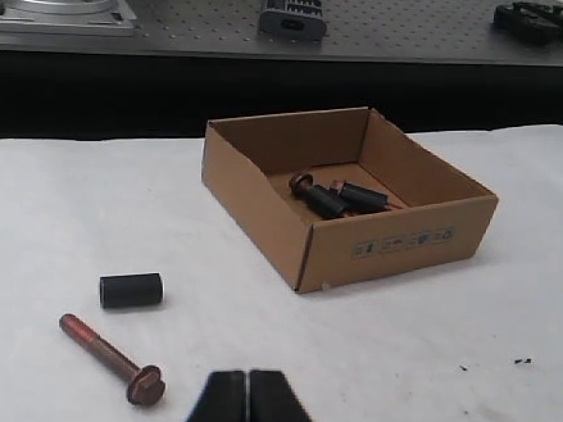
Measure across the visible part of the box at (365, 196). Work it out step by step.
Real size ≈ 17.7 cm
Edges: (226, 208), (485, 187)
Apparent size = √((485 - 226)² + (208 - 187)²) = 260 px
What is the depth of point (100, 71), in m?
0.538
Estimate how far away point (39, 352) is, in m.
0.316
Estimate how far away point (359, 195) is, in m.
0.464
